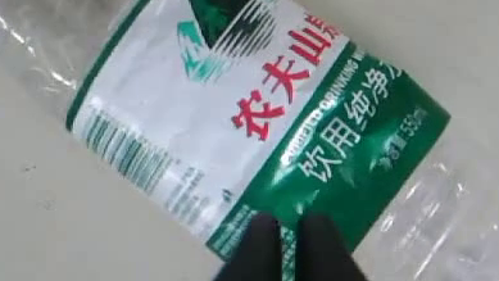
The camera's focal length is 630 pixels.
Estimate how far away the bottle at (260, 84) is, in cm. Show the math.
Physical span ≈ 7.0 cm
Edge pixels: (167, 210), (312, 14)
Span in pixels = √((312 - 167)² + (210 - 14)²) = 244 px
Depth = focal length × physical span / span in pixels = 630 × 7.0 / 244 = 18.1 cm
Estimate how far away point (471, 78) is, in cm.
21.1
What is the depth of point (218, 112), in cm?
17.3
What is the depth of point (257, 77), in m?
0.17
